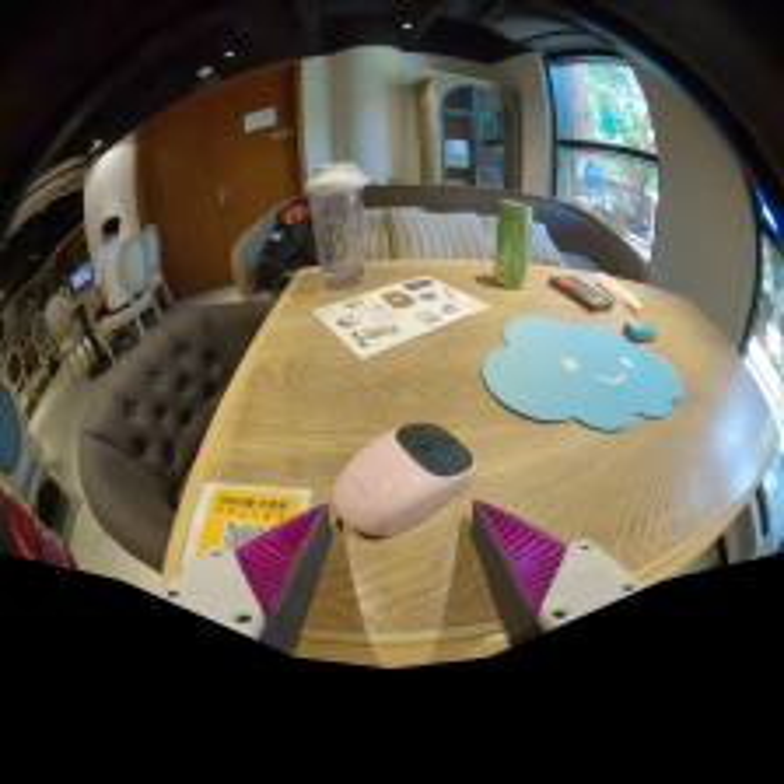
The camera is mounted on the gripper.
The small pink-white mouse at [411, 470] has a depth from the camera of 8 inches.
To fit around the small pink-white mouse at [411, 470], the fingers should spread 2 inches.
